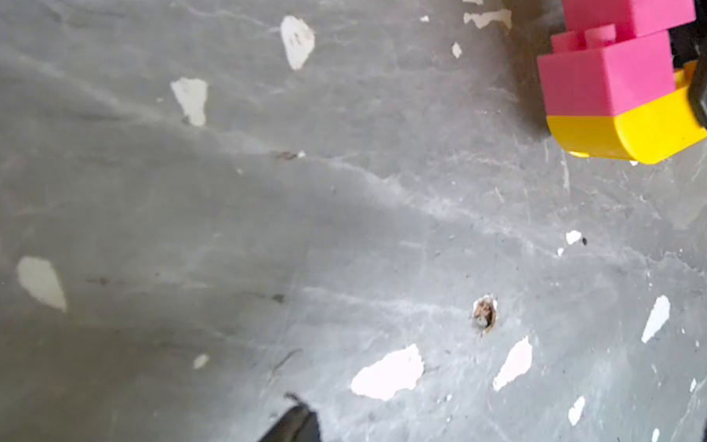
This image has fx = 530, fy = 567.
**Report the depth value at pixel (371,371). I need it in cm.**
Pixel (371,371) sits about 15.4 centimetres away.

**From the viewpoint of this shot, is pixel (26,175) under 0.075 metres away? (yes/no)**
no

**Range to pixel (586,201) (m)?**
Somewhere near 0.197 metres.

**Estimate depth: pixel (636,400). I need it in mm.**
That's 208 millimetres.

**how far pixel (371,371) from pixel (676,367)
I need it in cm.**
Estimated: 15.9 centimetres.

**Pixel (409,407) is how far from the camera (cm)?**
15.9 centimetres from the camera.

